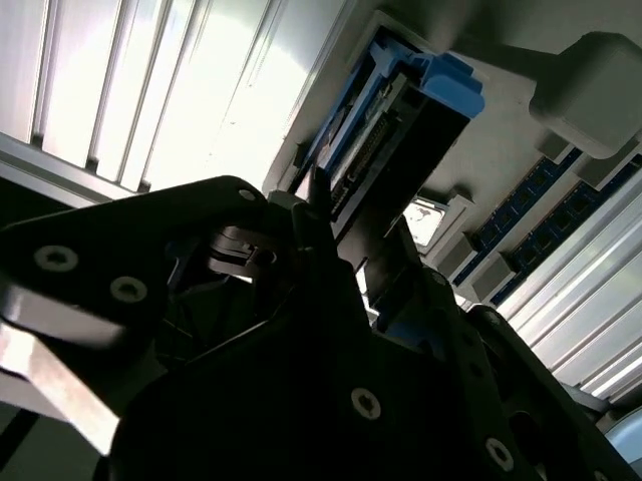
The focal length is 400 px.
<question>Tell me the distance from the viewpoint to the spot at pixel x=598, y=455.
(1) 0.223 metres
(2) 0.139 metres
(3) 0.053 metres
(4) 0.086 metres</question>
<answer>(4)</answer>
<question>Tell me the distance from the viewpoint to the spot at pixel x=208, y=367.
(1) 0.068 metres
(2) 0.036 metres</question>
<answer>(1)</answer>
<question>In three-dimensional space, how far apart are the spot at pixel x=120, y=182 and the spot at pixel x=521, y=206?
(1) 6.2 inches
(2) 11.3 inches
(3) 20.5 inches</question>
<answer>(2)</answer>
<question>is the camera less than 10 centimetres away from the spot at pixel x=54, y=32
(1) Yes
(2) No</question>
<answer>(2)</answer>
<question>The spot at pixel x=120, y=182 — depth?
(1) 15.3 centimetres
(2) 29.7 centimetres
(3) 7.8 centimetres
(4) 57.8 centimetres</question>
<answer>(2)</answer>
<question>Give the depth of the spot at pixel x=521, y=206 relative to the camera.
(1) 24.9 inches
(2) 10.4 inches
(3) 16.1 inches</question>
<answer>(2)</answer>
